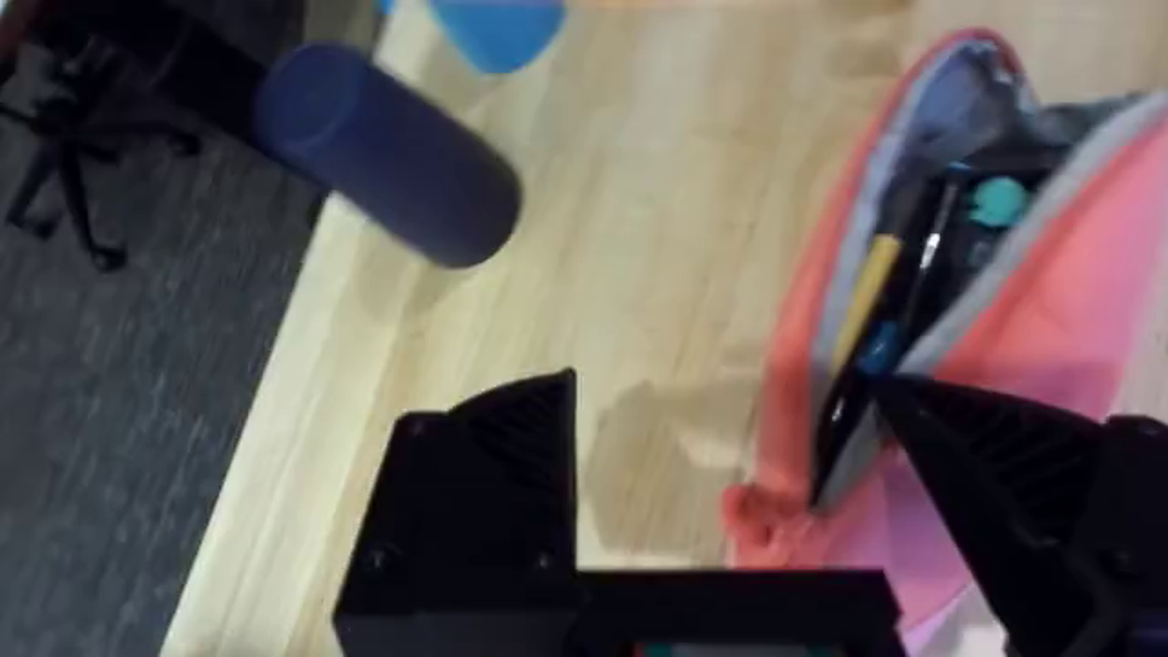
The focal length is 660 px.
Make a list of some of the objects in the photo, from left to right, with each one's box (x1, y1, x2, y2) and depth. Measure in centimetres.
- black office chair: [0, 38, 201, 272], 210.0 cm
- dark blue cylindrical speaker: [256, 44, 522, 266], 26.7 cm
- pink pencil case: [723, 29, 1168, 631], 20.5 cm
- yellow pencil: [830, 234, 903, 378], 24.9 cm
- blue plastic object: [856, 321, 900, 376], 24.8 cm

